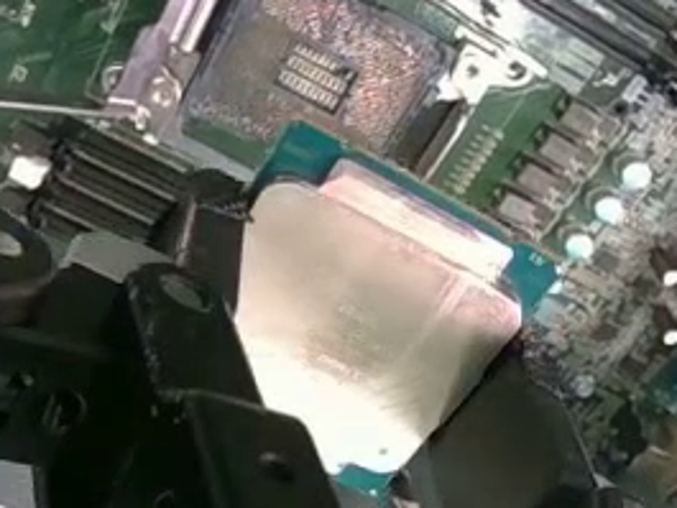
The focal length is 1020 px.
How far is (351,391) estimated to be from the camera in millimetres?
152

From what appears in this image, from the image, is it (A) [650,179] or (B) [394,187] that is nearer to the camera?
(B) [394,187]

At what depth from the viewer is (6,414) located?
100 millimetres

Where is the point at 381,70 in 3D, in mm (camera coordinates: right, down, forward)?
(11, -49, 279)

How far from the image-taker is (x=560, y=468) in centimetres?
12.6

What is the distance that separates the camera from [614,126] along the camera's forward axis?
0.963ft

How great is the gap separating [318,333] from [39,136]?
15.7cm

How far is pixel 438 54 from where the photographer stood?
0.278 m

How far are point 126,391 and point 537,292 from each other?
0.224ft

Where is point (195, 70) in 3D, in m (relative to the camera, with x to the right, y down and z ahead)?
(-0.039, -0.049, 0.278)

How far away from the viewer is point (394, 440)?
6.16 inches

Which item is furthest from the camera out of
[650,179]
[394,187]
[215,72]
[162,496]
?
[650,179]

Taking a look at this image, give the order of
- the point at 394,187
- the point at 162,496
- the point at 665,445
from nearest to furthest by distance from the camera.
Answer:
the point at 162,496 → the point at 394,187 → the point at 665,445

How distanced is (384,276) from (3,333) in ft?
0.196

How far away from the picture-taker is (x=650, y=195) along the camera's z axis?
30.5 cm

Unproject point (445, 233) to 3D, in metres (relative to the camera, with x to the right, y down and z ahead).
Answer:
(0.015, -0.003, 0.140)

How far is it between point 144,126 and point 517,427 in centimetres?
17.8

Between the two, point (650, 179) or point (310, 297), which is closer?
point (310, 297)

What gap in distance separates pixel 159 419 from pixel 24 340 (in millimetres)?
17

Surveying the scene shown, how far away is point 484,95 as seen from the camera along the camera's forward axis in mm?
288

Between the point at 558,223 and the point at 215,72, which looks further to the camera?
the point at 558,223

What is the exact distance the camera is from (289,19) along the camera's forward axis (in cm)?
27.1
